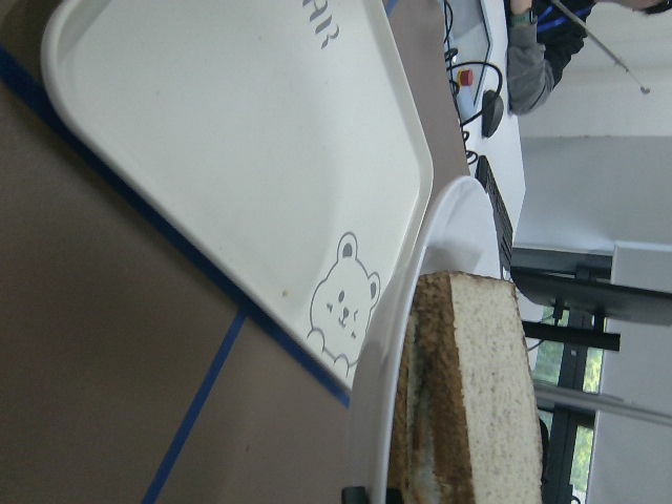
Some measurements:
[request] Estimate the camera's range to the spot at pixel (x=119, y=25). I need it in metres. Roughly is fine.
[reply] Around 0.22 m.
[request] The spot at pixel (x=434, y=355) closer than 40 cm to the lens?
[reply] Yes.
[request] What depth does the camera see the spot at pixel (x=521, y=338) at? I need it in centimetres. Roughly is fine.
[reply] Around 23 cm.
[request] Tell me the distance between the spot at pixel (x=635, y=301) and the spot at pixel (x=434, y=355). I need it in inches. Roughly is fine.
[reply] Around 37 in.
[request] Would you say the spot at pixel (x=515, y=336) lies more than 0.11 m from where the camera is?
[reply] Yes.
